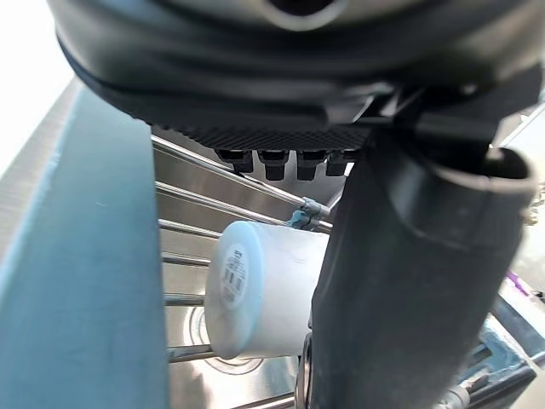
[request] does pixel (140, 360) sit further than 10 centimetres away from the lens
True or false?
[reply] false
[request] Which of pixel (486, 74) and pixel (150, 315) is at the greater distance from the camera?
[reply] pixel (150, 315)
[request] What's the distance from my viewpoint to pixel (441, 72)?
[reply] 4.2 centimetres
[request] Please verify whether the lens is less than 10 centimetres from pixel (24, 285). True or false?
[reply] true
